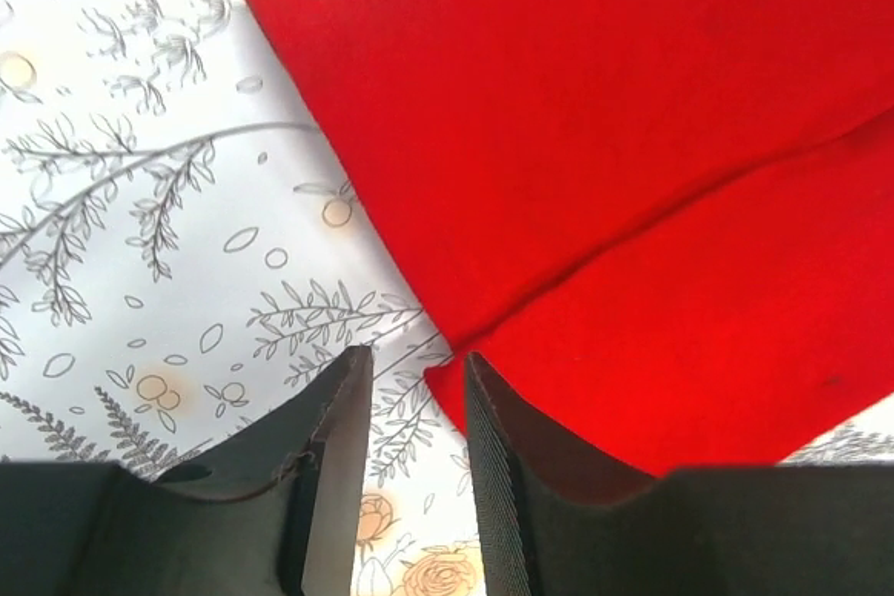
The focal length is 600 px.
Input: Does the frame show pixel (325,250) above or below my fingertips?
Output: Above
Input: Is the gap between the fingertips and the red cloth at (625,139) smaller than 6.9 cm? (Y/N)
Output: N
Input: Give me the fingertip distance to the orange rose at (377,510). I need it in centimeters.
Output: About 8.3 cm
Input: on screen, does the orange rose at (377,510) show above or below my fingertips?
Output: Below
